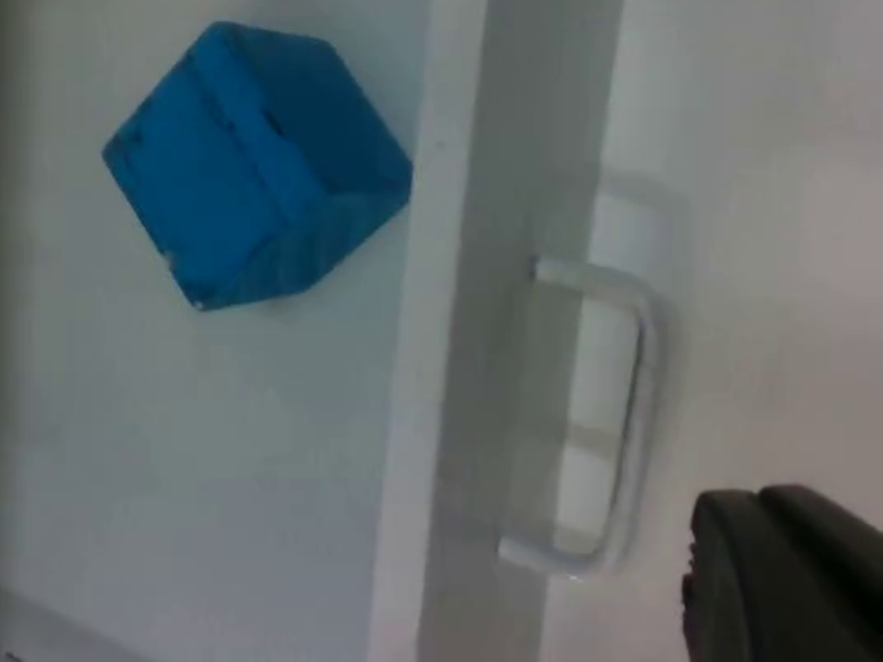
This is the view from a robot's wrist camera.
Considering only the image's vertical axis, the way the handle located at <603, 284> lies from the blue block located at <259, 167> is down.
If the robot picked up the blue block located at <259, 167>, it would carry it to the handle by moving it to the right in the frame.
